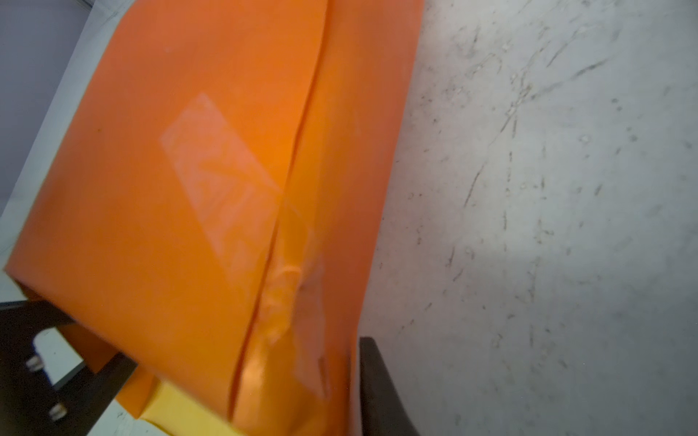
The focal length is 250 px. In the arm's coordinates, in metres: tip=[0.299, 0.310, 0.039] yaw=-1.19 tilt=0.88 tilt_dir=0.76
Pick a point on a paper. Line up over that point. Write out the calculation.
Paper: pixel (151, 208)
Going straight down, the gripper lands at: (346, 352)
Offset right in the picture: about -0.046 m
Offset up in the picture: about 0.044 m
Picture right, in the arm's axes = (cos(yaw), sin(yaw)) = (cos(-1.19), sin(-1.19)) = (0.372, -0.928)
Picture up, in the arm's axes = (-sin(yaw), cos(yaw)) = (0.928, 0.372)
Move = offset right * picture right + offset up * picture up = -0.046 * (0.372, -0.928) + 0.044 * (0.928, 0.372) = (0.024, 0.059) m
Target = tip + move = (0.299, 0.310) + (0.024, 0.059) = (0.323, 0.369) m
Length of the move = sqrt(0.024^2 + 0.059^2) = 0.064 m
Lined up to begin with (within 0.02 m)? 0.064 >= 0.02, so no
